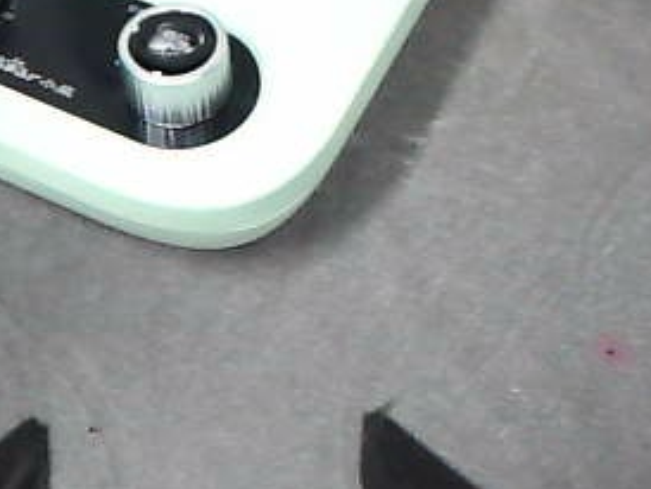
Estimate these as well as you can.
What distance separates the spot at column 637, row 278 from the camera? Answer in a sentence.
The spot at column 637, row 278 lies at roughly 36.4 centimetres from the camera.
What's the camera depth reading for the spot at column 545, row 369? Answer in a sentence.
The distance from the camera to the spot at column 545, row 369 is 34.5 centimetres.
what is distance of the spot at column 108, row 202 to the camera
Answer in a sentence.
From where the picture was taken, the spot at column 108, row 202 is about 31.4 centimetres away.
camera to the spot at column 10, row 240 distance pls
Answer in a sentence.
From the lens, the spot at column 10, row 240 is about 35.8 centimetres away.
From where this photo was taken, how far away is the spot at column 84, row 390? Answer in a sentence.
Seen from the camera, the spot at column 84, row 390 lies at a depth of 33.1 centimetres.
